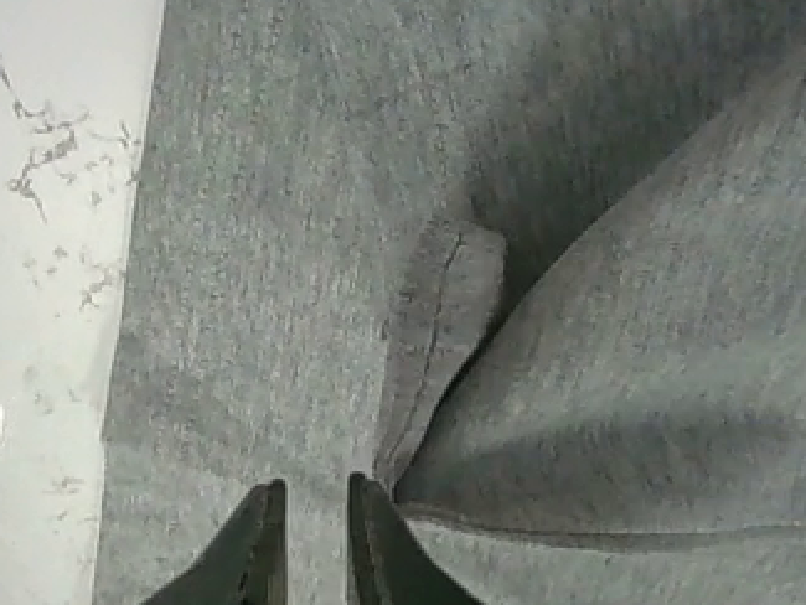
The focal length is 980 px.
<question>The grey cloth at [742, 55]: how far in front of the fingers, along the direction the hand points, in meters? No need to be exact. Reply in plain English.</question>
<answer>It's 0.06 m.</answer>
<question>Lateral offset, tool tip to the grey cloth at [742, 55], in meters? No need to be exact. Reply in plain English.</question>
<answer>Best guess: 0.07 m right.</answer>
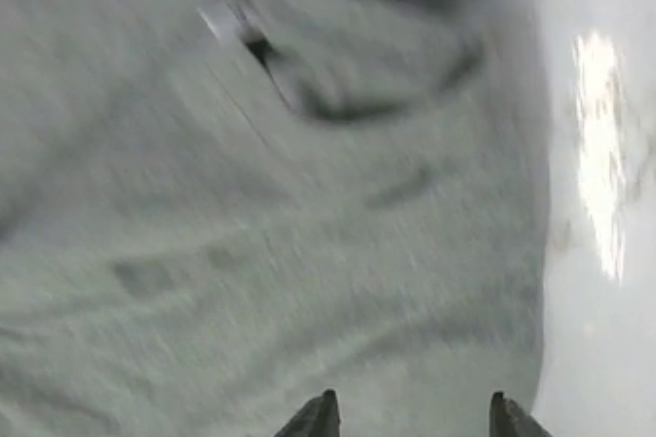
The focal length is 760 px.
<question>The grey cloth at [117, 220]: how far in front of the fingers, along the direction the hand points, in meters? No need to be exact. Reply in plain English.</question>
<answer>It's 0.17 m.</answer>
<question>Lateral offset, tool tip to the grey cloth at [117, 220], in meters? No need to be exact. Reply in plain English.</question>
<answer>Best guess: 0.13 m left.</answer>
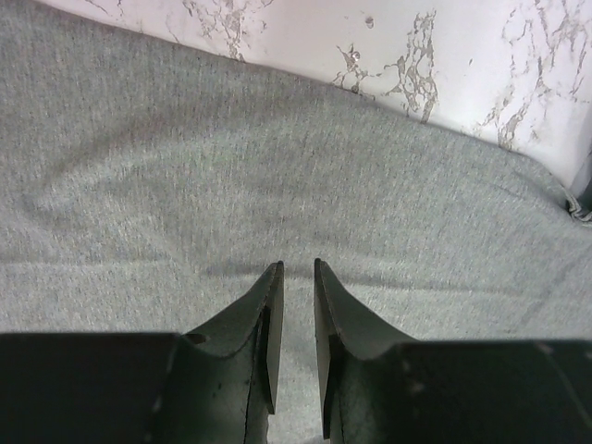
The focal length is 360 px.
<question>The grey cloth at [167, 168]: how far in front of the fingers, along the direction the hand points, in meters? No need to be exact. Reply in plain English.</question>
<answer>It's 0.07 m.</answer>
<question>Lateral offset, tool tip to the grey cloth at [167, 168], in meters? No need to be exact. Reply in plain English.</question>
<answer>Best guess: 0.07 m left.</answer>
